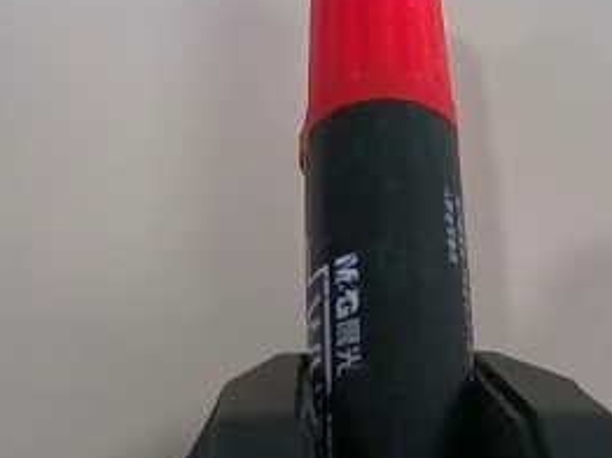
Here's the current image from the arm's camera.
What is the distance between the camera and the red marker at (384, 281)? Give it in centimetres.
9.1 centimetres or so.
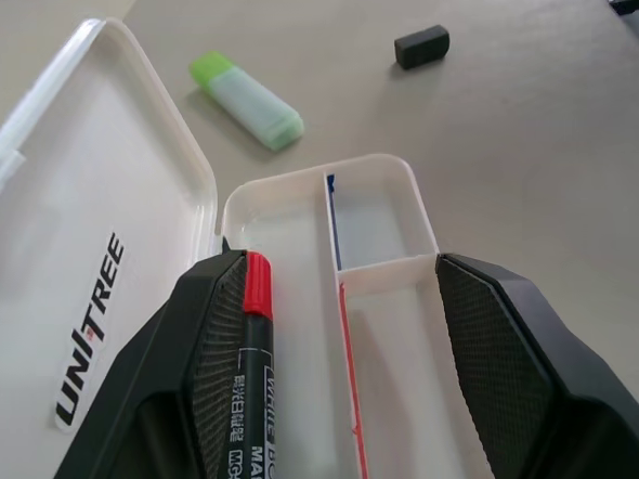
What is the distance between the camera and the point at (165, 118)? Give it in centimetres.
17.2 centimetres or so.
